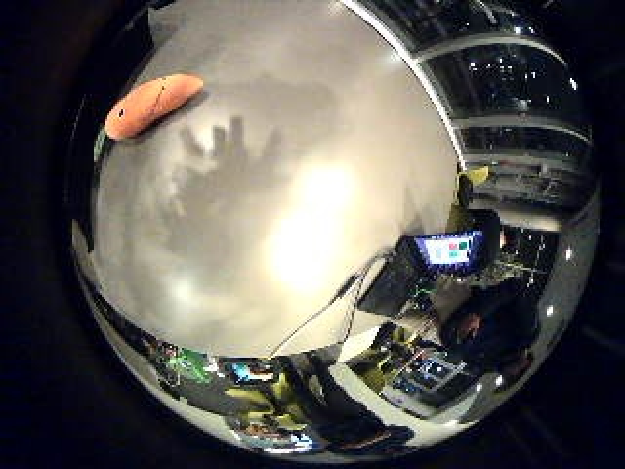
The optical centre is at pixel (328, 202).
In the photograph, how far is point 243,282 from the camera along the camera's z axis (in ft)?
0.63

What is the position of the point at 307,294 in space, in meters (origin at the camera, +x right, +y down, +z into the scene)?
(-0.048, 0.200, 0.259)

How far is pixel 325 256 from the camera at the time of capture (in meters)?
0.27

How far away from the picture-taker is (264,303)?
212 mm

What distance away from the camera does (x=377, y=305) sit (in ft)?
1.27

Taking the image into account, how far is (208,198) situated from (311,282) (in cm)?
23.4

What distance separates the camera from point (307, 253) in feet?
0.82

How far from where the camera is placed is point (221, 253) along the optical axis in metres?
0.17

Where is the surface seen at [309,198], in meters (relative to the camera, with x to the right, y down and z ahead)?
(-0.037, 0.004, 0.243)

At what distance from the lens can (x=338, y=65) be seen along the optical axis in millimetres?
240

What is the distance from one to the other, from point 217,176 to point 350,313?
0.45m

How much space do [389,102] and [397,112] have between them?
0.130 feet

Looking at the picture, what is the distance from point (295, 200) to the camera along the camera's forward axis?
0.755 ft

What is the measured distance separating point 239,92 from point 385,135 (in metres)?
0.32

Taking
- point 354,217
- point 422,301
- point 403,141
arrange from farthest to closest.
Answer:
point 422,301, point 403,141, point 354,217

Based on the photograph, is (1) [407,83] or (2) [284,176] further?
(1) [407,83]

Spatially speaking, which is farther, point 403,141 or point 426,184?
point 426,184

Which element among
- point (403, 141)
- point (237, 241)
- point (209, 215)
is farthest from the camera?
point (403, 141)

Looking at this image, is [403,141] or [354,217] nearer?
[354,217]

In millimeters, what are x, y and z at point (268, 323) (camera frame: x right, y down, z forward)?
(-125, 255, 216)

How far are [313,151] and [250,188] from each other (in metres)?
0.12

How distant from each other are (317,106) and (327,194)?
157mm

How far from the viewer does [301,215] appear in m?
0.24
